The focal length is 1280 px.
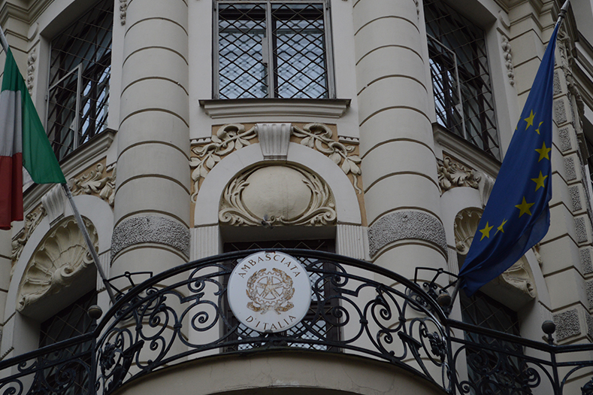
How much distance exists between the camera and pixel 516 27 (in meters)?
16.9

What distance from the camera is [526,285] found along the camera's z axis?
1466cm

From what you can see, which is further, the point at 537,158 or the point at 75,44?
the point at 75,44

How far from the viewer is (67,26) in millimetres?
16658

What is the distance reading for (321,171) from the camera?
1394cm

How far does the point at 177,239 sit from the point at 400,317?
2.82 meters

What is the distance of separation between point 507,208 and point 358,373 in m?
2.78

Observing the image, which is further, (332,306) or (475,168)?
(475,168)

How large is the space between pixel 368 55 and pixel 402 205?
2.09 metres

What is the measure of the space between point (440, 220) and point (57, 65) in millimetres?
5749

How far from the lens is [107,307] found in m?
13.2

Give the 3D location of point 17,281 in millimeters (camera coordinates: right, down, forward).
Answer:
(-3204, 959, 14724)

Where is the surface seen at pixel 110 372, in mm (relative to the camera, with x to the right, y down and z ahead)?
(-1751, 1645, 12060)

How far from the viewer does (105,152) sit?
47.9 feet

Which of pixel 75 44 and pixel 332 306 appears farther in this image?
pixel 75 44

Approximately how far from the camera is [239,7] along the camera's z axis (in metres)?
15.5

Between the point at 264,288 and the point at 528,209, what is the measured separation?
9.90ft

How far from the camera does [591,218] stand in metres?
16.2

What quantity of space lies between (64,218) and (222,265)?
9.29 ft

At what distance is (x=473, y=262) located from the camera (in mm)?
12802

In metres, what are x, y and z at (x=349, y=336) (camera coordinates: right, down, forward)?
(0.52, 1.38, 12.80)
